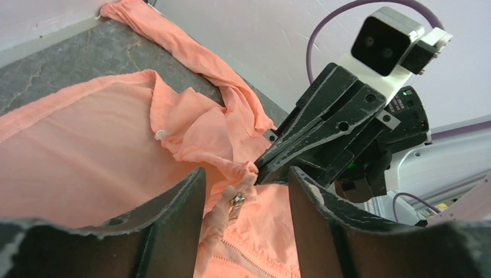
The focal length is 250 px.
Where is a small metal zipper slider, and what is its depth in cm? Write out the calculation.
Location: (237, 201)
Endpoints: (229, 219), (240, 192)
Apparent size = √((240 − 229)² + (219 − 192)²) = 29 px
Physical size ≈ 1.9 cm
Distance = focal length × physical size ÷ apparent size = 250 × 1.9 ÷ 29 = 16.4 cm
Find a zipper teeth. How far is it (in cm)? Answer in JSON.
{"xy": [241, 253], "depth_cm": 34.5}
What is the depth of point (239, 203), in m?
0.156
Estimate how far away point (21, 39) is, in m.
0.332
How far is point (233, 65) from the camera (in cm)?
65.5
